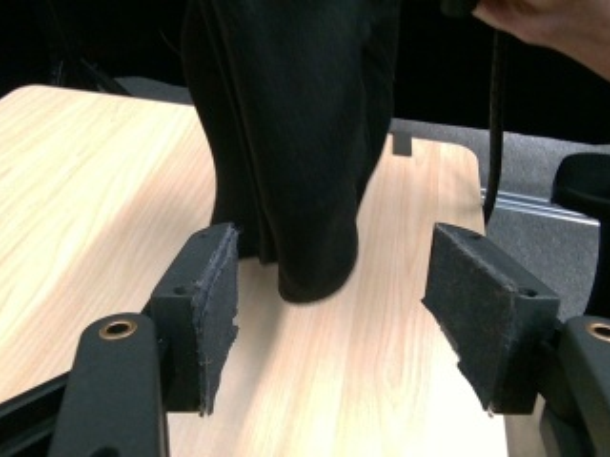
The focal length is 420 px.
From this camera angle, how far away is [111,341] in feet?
0.204

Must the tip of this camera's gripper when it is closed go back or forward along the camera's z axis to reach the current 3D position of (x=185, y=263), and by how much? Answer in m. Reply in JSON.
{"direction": "back", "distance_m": 0.032}

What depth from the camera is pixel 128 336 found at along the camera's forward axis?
64mm

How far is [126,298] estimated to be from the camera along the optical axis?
0.325 meters

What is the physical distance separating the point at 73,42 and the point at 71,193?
1.311 m

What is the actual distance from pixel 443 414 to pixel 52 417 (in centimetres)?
26.1

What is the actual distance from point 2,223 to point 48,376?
0.178 meters

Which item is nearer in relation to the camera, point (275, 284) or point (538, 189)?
point (275, 284)

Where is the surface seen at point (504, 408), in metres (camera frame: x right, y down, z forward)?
(0.038, 0.034, 0.079)

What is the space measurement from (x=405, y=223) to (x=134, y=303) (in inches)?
9.72

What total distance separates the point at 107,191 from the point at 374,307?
28.5cm

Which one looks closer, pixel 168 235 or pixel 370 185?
pixel 168 235

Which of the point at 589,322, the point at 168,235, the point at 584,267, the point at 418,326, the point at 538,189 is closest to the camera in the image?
the point at 589,322

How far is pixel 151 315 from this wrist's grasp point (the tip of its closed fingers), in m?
0.055

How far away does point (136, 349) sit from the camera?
0.061m

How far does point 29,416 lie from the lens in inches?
2.34

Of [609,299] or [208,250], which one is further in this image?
[609,299]

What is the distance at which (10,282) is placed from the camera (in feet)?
1.085

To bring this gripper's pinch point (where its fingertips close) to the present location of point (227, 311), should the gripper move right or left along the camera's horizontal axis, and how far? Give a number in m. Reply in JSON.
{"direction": "left", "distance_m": 0.024}

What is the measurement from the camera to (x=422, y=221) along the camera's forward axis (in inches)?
15.50

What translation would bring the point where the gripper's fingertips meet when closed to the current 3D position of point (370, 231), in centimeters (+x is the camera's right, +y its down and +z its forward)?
(5.3, -0.5, 27.0)

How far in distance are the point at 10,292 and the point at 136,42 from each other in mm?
1522

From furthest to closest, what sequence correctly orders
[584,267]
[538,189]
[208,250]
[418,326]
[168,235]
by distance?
[538,189] > [584,267] > [168,235] > [418,326] > [208,250]

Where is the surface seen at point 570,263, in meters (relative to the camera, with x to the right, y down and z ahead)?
(0.765, 0.102, 1.197)

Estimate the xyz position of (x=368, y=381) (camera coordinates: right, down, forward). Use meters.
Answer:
(0.044, 0.105, 0.284)

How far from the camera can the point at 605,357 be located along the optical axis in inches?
2.37

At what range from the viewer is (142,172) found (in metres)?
0.435
